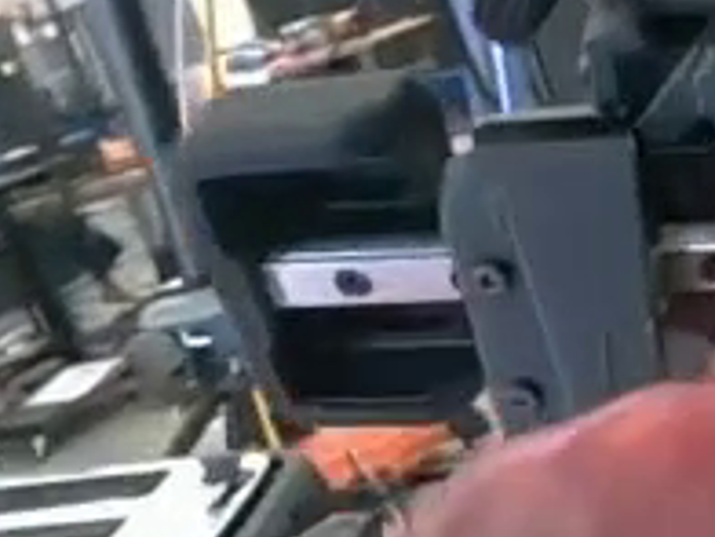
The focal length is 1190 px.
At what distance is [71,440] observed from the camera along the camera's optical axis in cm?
422.9

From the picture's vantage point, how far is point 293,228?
0.205 meters

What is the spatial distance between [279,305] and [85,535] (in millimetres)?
316

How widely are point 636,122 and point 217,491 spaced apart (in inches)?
14.42

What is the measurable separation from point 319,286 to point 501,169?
50 millimetres

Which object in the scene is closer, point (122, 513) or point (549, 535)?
point (549, 535)

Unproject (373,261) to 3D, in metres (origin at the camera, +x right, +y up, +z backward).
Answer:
(0.003, 0.001, -0.199)

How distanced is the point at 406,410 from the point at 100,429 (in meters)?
4.114

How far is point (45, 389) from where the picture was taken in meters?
4.539

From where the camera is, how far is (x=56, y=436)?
14.168ft

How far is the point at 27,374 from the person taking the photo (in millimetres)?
4629

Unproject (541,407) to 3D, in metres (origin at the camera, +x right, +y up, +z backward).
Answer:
(0.028, -0.021, -0.175)

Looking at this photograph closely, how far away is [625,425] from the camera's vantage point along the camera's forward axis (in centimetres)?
8.3

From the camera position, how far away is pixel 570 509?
8.0 cm

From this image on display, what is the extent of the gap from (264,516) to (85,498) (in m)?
0.092

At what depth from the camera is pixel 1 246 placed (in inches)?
175.81

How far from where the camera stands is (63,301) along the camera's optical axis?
4547mm

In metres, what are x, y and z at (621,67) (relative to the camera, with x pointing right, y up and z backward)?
(0.041, 0.031, -0.180)

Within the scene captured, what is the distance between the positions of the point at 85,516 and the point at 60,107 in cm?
424.5
